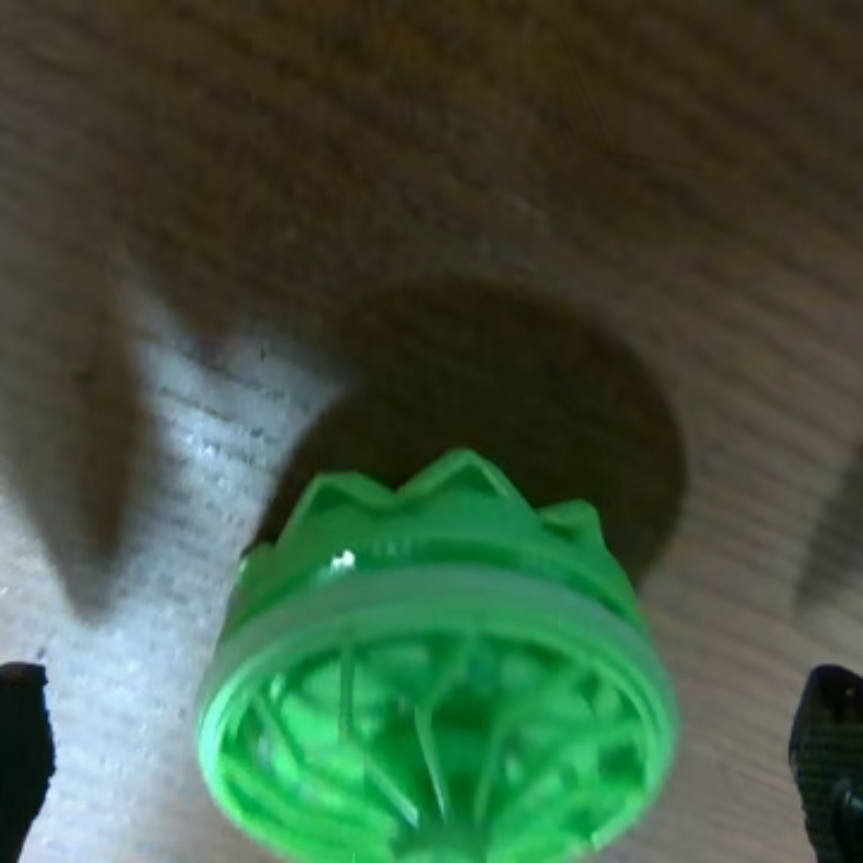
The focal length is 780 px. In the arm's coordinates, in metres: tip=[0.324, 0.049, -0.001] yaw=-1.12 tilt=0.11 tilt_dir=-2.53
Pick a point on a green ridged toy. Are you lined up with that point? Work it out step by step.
Green ridged toy: pixel (439, 710)
Going straight down, the gripper lands at: (404, 707)
Gap right in the image ≈ 0.004 m
Gap up in the image ≈ 0.016 m
Image right, in the arm's axes = (cos(yaw), sin(yaw)) = (cos(-1.12), sin(-1.12)) = (0.436, -0.900)
Image up, in the arm's axes = (-sin(yaw), cos(yaw)) = (0.900, 0.436)
Move = gap right * image right + gap up * image up = 0.004 * (0.436, -0.900) + 0.016 * (0.900, 0.436) = (0.016, 0.003) m
Target = tip + move = (0.324, 0.049) + (0.016, 0.003) = (0.340, 0.052) m
Length of the move = sqrt(0.016^2 + 0.003^2) = 0.016 m
Lined up (within 0.02 m)? 0.016 < 0.02, so yes
